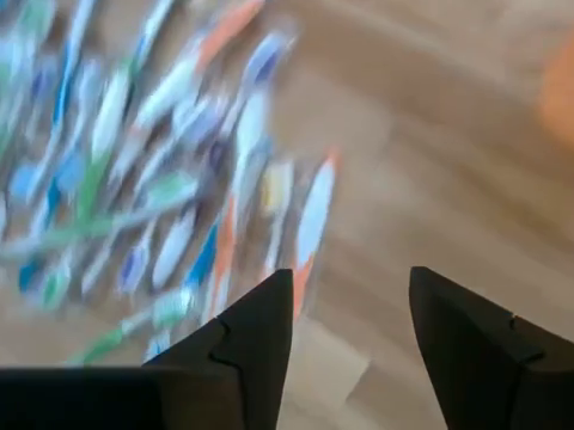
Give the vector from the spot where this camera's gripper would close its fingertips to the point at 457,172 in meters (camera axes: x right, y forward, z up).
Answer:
(0.070, 0.089, 0.041)

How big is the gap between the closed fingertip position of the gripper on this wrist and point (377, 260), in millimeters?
114

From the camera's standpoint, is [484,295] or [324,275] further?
[324,275]

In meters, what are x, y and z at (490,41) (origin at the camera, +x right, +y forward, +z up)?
(0.103, 0.186, 0.088)

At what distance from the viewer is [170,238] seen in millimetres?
261

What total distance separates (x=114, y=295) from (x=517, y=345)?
28.1cm

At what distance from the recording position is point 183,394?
0.04 metres

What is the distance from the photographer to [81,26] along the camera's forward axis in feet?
0.92

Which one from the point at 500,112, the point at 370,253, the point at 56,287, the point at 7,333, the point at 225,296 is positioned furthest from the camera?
the point at 7,333

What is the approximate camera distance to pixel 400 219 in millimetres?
210

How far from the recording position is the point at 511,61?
0.18 metres

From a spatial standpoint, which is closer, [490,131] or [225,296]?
[490,131]

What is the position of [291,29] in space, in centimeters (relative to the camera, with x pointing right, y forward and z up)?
(0.3, 22.5, 10.8)

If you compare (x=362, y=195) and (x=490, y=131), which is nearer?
(x=490, y=131)

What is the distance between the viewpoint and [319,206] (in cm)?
22.7

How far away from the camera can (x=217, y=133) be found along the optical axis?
0.24m

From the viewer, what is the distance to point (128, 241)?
10.79 inches

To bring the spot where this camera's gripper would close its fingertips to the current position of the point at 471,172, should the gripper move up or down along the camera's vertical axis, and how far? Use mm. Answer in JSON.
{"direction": "up", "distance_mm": 41}

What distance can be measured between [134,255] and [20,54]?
0.572 ft

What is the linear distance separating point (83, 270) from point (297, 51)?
0.712ft

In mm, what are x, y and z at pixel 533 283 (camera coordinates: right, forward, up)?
(127, 187, -35)

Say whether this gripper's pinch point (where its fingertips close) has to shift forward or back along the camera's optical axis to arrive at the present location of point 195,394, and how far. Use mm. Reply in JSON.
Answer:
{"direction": "back", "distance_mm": 65}

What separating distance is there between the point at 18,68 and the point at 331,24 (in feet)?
0.79

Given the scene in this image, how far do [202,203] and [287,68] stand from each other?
0.10 meters

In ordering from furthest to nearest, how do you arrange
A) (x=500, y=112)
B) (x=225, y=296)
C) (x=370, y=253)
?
1. (x=225, y=296)
2. (x=370, y=253)
3. (x=500, y=112)

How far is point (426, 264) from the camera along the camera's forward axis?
0.678ft

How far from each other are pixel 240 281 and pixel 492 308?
7.51 inches
